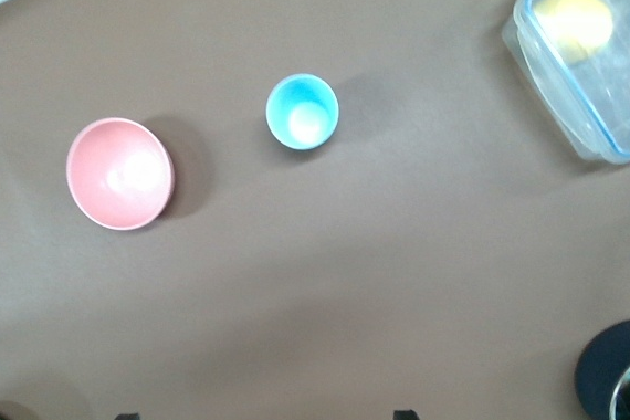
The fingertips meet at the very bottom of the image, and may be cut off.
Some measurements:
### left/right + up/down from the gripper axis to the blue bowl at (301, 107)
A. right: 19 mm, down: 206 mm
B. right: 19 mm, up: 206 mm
B

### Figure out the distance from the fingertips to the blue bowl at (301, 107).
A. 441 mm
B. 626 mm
A

